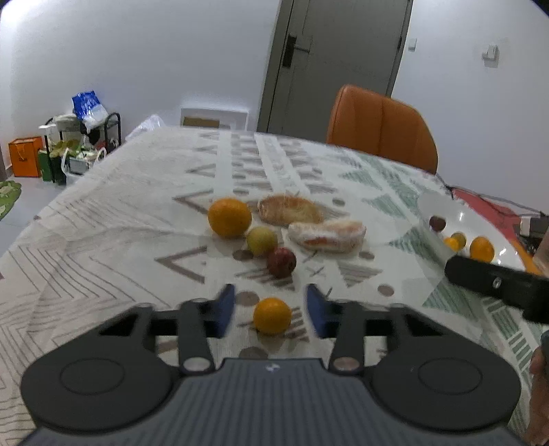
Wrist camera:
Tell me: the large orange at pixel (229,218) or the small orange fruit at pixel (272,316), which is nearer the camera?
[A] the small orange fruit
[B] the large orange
A

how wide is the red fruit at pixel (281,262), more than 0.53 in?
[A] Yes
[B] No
A

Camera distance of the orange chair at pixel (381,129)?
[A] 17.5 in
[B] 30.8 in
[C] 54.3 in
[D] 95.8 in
B

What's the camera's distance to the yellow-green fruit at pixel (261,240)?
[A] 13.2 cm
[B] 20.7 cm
B

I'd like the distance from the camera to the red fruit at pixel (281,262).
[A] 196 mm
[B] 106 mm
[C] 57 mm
A

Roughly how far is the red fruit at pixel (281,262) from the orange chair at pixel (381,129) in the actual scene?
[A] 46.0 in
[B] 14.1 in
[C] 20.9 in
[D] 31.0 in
D

